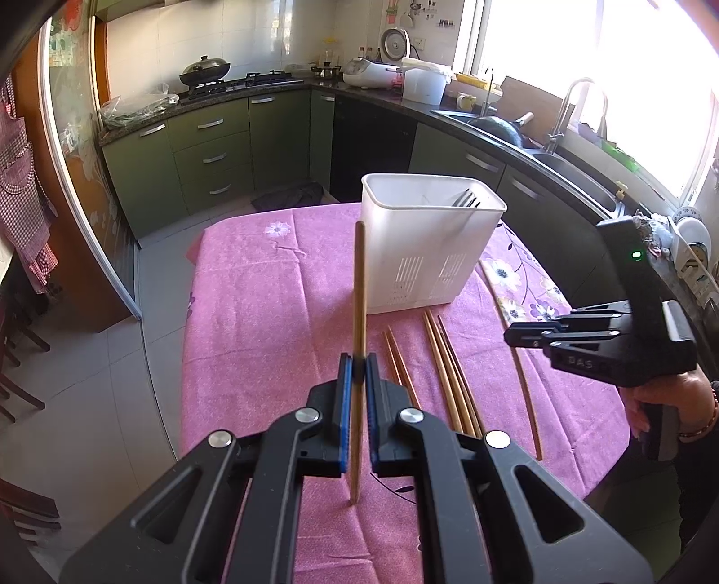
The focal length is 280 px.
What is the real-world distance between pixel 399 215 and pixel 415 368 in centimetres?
16.8

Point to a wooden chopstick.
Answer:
[358, 287]

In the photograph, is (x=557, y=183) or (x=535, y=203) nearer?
(x=557, y=183)

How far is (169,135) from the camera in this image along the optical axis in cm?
103.0

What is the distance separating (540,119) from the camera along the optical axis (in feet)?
2.762

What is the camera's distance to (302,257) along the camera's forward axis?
1.288ft

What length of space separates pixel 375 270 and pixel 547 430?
0.935 ft

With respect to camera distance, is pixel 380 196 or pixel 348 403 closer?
pixel 348 403

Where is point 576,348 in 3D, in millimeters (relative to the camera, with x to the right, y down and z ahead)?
(150, 37, 142)

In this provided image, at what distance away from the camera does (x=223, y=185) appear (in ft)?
4.866

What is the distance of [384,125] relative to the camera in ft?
3.413

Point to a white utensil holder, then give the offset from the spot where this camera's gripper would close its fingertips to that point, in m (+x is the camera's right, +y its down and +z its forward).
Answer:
[422, 250], offset (0.064, -0.077, 0.131)

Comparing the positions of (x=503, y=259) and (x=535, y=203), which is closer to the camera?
(x=503, y=259)

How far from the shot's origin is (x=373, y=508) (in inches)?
7.71

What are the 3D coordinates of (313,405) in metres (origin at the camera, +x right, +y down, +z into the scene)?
(-0.015, 0.038, 0.089)

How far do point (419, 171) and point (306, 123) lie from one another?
37.23 inches

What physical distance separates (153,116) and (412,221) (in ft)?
5.168

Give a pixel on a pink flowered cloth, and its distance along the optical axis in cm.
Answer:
(269, 314), 32.4 cm

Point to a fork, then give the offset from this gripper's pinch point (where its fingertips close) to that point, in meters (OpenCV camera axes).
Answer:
[465,198], offset (0.125, -0.145, 0.155)

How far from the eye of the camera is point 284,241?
1.351ft

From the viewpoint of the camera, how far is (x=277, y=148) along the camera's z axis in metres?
1.520
